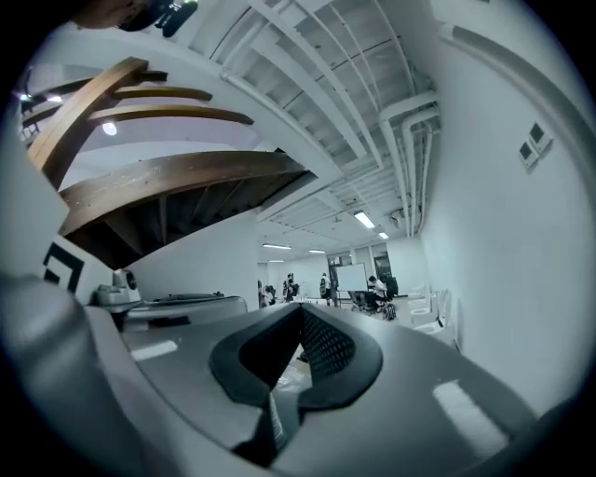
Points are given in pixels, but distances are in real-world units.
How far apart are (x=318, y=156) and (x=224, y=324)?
1.387 m

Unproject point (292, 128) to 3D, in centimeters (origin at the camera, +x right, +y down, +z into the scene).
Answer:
(-6.2, -78.9, 90.9)

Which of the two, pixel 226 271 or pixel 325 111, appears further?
pixel 226 271

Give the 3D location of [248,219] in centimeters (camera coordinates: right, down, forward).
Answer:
(-81.6, -21.6, 208.2)

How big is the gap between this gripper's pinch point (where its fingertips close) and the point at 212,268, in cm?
175.7

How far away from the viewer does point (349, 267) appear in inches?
161.34

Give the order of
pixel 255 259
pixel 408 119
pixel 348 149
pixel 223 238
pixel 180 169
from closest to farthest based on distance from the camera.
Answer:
pixel 180 169, pixel 408 119, pixel 348 149, pixel 223 238, pixel 255 259

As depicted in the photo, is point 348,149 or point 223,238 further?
point 223,238

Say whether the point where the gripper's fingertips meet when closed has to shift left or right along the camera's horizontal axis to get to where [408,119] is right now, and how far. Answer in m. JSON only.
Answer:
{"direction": "right", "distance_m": 0.793}

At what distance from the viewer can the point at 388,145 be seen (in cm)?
96.3

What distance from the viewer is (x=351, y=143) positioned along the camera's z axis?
103.1 cm

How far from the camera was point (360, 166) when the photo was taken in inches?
54.58

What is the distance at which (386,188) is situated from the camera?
2.040 metres

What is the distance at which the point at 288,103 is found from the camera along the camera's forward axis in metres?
0.875

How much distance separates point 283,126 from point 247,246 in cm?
159.7

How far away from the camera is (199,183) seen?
54.8 centimetres

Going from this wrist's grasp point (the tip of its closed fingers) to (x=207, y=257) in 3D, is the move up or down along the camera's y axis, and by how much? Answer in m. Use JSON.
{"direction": "down", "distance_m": 0.231}

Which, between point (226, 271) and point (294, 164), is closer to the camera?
point (294, 164)

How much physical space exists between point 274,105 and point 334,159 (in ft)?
2.978

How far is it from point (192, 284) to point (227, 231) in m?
0.797

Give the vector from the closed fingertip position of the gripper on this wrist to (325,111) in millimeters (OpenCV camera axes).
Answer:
(172, -879, 661)

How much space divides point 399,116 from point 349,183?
870 mm

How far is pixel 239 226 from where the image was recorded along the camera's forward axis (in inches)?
76.18

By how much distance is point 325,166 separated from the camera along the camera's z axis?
133.9 centimetres

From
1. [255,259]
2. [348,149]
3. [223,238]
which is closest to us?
[348,149]

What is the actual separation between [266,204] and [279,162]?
113.3 centimetres

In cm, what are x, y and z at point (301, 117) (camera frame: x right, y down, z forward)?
(0.1, -99.1, 100.6)
